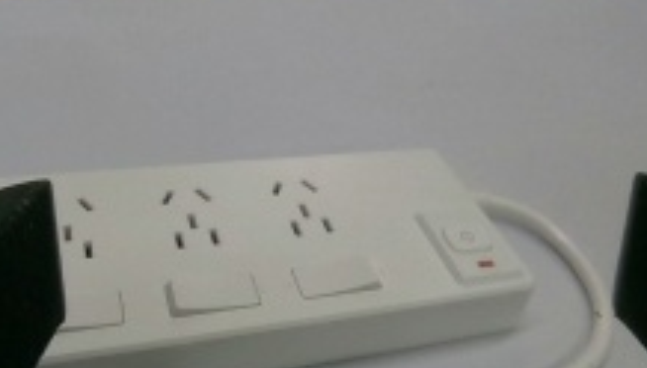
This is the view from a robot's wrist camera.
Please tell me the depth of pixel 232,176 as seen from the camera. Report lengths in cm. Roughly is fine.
26 centimetres.
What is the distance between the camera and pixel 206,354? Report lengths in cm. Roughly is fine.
20 centimetres.
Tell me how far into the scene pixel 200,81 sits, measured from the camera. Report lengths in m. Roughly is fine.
0.36 metres.
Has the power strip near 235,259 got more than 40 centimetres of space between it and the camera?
No.
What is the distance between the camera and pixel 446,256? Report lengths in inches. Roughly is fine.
10 inches.
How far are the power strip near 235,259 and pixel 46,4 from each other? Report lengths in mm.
266 millimetres.
